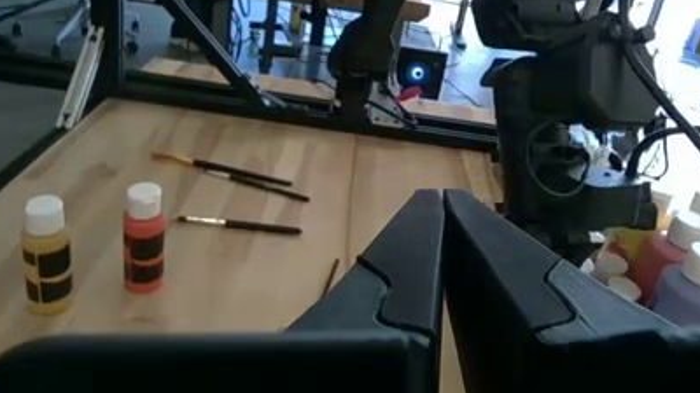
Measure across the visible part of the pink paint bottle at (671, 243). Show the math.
Real size ≈ 7.6 cm
Edge pixels: (637, 284), (696, 215)
Apparent size = √((696 - 637)² + (284 - 215)²) = 91 px
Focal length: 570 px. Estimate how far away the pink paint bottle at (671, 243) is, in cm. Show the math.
Distance = focal length · real size / apparent size = 570 · 7.6 / 91 = 47.6 cm
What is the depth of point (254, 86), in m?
0.86
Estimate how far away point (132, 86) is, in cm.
84.0
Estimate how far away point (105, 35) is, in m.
0.80
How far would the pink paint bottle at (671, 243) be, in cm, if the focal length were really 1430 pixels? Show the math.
Distance = focal length · real size / apparent size = 1430 · 7.6 / 91 = 119.4 cm
